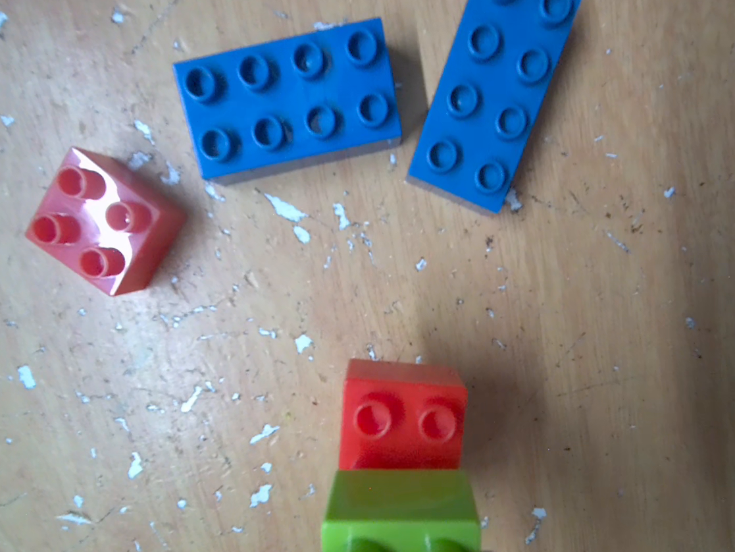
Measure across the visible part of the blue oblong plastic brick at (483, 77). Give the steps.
True size: about 3.1 cm
Edges: (445, 64), (543, 100)
Size in the image = sqrt((543 - 445)^2 + (100 - 64)^2) = 104 px
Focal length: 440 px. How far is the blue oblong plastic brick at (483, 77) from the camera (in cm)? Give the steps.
Distance = focal length * true size / size in the image = 440 * 3.1 / 104 = 13.1 cm
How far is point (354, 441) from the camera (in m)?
0.109
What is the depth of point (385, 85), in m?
0.132
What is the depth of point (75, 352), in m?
0.164
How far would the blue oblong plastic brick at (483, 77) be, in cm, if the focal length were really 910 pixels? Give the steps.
Distance = focal length * true size / size in the image = 910 * 3.1 / 104 = 27.1 cm
